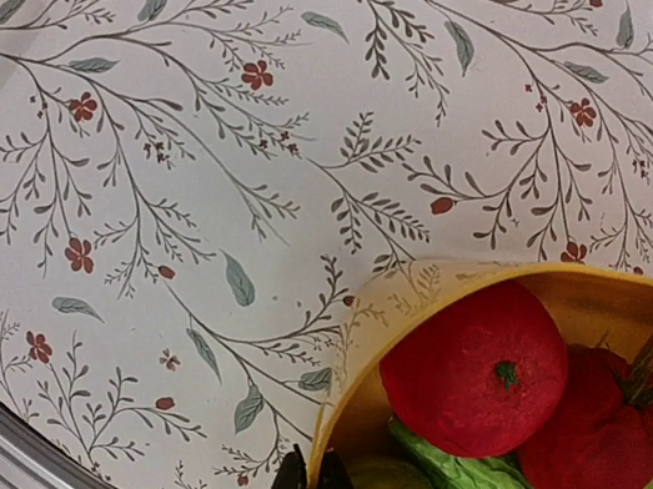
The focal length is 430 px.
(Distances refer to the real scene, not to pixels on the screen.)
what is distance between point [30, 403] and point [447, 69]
0.290 meters
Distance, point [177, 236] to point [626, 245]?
0.233 meters
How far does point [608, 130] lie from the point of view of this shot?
0.186 meters
